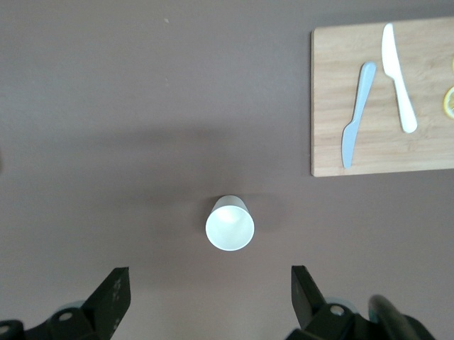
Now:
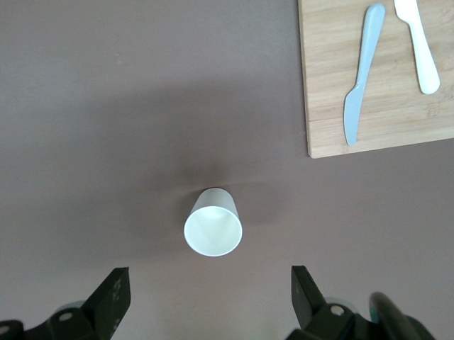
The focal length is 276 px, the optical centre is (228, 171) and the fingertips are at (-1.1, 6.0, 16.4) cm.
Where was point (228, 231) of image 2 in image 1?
[242, 230]
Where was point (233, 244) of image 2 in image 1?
[245, 241]
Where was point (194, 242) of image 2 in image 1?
[212, 236]
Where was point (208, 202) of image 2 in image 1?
[228, 203]
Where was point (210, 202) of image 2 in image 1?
[229, 202]
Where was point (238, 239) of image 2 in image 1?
[250, 237]
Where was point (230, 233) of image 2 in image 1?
[243, 231]
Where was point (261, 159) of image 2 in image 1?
[272, 174]
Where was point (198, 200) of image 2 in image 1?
[218, 202]
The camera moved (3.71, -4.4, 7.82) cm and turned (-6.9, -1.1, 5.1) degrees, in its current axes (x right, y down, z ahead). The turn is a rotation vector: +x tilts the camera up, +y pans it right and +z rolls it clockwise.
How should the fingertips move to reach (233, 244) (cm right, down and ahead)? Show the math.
In image 1: (245, 241)
Lens distortion: small
Corrected for the turn = (245, 241) rotated by (6.9, 1.1, -5.1) degrees = (254, 205)
Disparity in y = 205 − 244 = -39 px
Pixels from centre = 205 − 171 = 34 px
Depth = (focal length × move down − pixels from centre × move ahead) ÷ disparity = (276 × (-4.4) − 34 × 7.82) ÷ (-39) = (-1214.4 − 265.88) ÷ (-39) = -1480.28 ÷ (-39) = 38.0 cm
Right of the camera = (x − centre x) × depth ÷ focal length = (233 − 228) × 38.0 ÷ 276 = 0.7 cm
Down from the camera = (y − centre y) × depth ÷ focal length = (244 − 171) × 38.0 ÷ 276 = 10.1 cm
Offset = (right, down, depth) − fingertips = (0.7, 10.1, 38.0) − (-1.1, 6.0, 16.4) = (1.8, 4.1, 21.6) cm
Would closing now pinch that exact spot? no
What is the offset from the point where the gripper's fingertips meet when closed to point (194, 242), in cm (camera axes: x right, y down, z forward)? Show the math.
In image 1: (212, 236)
Lens distortion: small
Corrected for the turn = (212, 236) rotated by (6.9, 1.1, -5.1) degrees = (222, 203)
Disparity in y = 203 − 242 = -39 px
Pixels from centre = 203 − 171 = 32 px
Depth = (focal length × move down − pixels from centre × move ahead) ÷ disparity = (276 × (-4.4) − 32 × 7.82) ÷ (-39) = (-1214.4 − 250.24) ÷ (-39) = -1464.64 ÷ (-39) = 37.6 cm
Right of the camera ≈ -4.7 cm
Down from the camera ≈ 9.9 cm
Offset = (right, down, depth) − fingertips = (-4.7, 9.9, 37.6) − (-1.1, 6.0, 16.4) = (-3.6, 3.9, 21.2) cm
Would closing now pinch that exact spot? no
